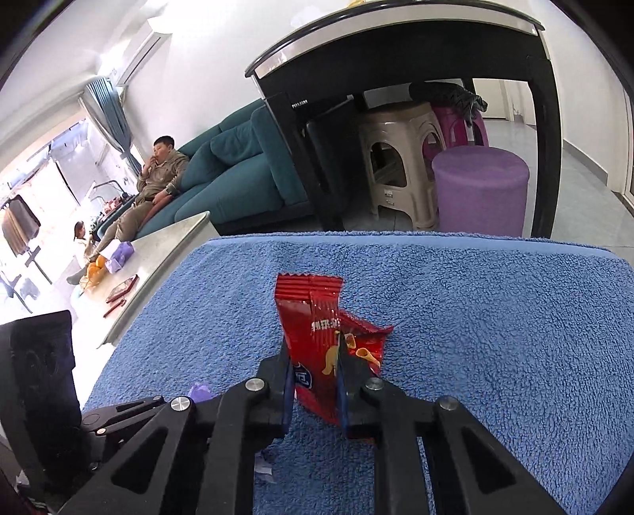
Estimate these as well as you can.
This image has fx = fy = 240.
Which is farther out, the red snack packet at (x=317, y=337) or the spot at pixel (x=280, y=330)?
spot at pixel (x=280, y=330)
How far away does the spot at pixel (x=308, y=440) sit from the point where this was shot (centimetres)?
11.7
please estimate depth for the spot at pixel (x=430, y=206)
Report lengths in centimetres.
83.3
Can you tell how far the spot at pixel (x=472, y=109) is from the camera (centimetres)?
68.4
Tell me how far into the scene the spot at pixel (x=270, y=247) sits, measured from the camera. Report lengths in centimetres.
28.2
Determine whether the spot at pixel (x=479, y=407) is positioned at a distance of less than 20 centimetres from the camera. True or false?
true
